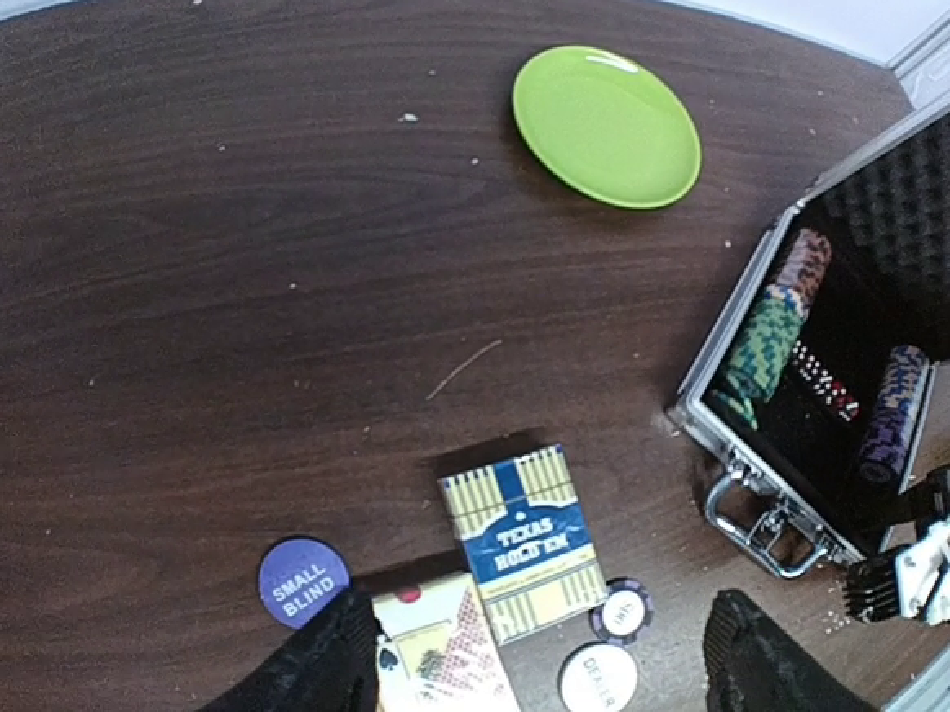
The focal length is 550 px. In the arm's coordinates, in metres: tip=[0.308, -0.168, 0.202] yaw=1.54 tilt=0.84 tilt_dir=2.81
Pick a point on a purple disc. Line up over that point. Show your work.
Purple disc: at (302, 572)
Going straight down, the gripper lands at: (422, 564)
Offset right in the picture ≈ -0.062 m
Offset up in the picture ≈ -0.010 m
Picture right, in the arm's axes = (cos(yaw), sin(yaw)) = (cos(1.54), sin(1.54)) = (0.031, 1.000)
Picture up, in the arm's axes = (-sin(yaw), cos(yaw)) = (-1.000, 0.031)
Move = offset right × picture right + offset up × picture up = -0.062 × (0.031, 1.000) + (-0.010) × (-1.000, 0.031) = (0.008, -0.062) m
Goal = tip + move = (0.308, -0.168) + (0.008, -0.062) = (0.316, -0.230) m
Length of the move = √(0.008² + (-0.062)²) = 0.063 m
Lined up already (within 0.02 m)? 0.063 ≥ 0.02, so no
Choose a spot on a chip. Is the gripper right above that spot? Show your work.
Chip: at (622, 618)
Going straight down, the gripper lands at: (422, 564)
Offset right in the picture ≈ 0.115 m
Offset up in the picture ≈ -0.032 m
Picture right, in the arm's axes = (cos(yaw), sin(yaw)) = (cos(1.54), sin(1.54)) = (0.031, 1.000)
Picture up, in the arm's axes = (-sin(yaw), cos(yaw)) = (-1.000, 0.031)
Move = offset right × picture right + offset up × picture up = 0.115 × (0.031, 1.000) + (-0.032) × (-1.000, 0.031) = (0.036, 0.114) m
Goal = tip + move = (0.308, -0.168) + (0.036, 0.114) = (0.344, -0.054) m
Length of the move = √(0.036² + 0.114²) = 0.120 m
Lined up (within 0.02 m)? 0.120 ≥ 0.02, so no
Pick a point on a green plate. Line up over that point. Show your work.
Green plate: at (599, 120)
Going straight down, the gripper lands at: (422, 564)
Offset right in the picture ≈ 0.104 m
Offset up in the picture ≈ 0.308 m
Picture right, in the arm's axes = (cos(yaw), sin(yaw)) = (cos(1.54), sin(1.54)) = (0.031, 1.000)
Picture up, in the arm's axes = (-sin(yaw), cos(yaw)) = (-1.000, 0.031)
Move = offset right × picture right + offset up × picture up = 0.104 × (0.031, 1.000) + 0.308 × (-1.000, 0.031) = (-0.305, 0.114) m
Goal = tip + move = (0.308, -0.168) + (-0.305, 0.114) = (0.003, -0.054) m
Length of the move = √((-0.305)² + 0.114²) = 0.326 m
Lined up already (within 0.02 m)? 0.326 ≥ 0.02, so no
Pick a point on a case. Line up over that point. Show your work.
Case: at (931, 214)
Going straight down, the gripper lands at: (422, 564)
Offset right in the picture ≈ 0.322 m
Offset up in the picture ≈ 0.218 m
Picture right, in the arm's axes = (cos(yaw), sin(yaw)) = (cos(1.54), sin(1.54)) = (0.031, 1.000)
Picture up, in the arm's axes = (-sin(yaw), cos(yaw)) = (-1.000, 0.031)
Move = offset right × picture right + offset up × picture up = 0.322 × (0.031, 1.000) + 0.218 × (-1.000, 0.031) = (-0.208, 0.329) m
Goal = tip + move = (0.308, -0.168) + (-0.208, 0.329) = (0.100, 0.161) m
Length of the move = √((-0.208)² + 0.329²) = 0.389 m
Lined up already (within 0.02 m)? 0.389 ≥ 0.02, so no
